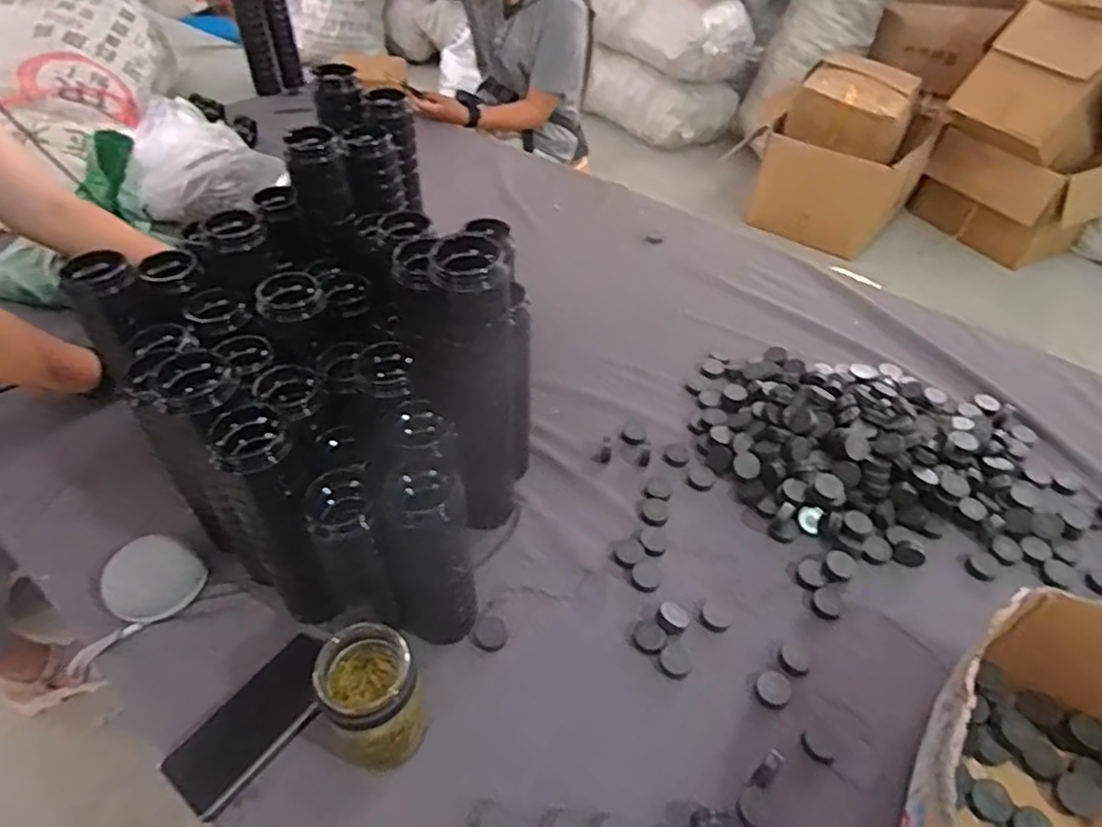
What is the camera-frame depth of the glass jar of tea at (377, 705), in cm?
55.4
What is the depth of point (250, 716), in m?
0.583
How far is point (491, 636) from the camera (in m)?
0.657
